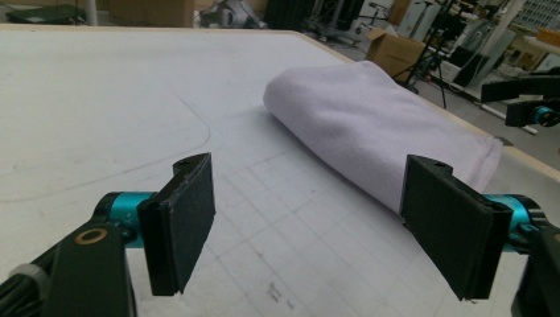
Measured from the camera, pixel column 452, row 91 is 2.861 m away.
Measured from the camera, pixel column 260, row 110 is 0.282 m away.
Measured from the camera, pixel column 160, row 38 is 0.355 m away.
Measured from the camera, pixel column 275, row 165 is 0.220 m away.
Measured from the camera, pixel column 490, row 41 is 2.759 m away.
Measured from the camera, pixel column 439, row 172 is 0.085 m away.
